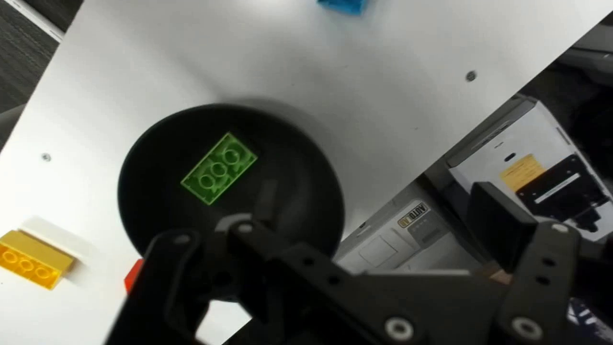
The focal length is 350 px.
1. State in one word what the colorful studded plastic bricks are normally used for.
Building
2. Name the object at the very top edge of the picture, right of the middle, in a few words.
A blue toy brick
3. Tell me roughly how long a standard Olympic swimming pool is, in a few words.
50 metres long
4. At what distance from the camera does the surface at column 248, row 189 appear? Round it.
around 32 centimetres
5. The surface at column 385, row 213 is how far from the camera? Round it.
around 107 centimetres
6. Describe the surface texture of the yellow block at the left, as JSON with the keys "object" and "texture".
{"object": "yellow block", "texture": "round studs"}
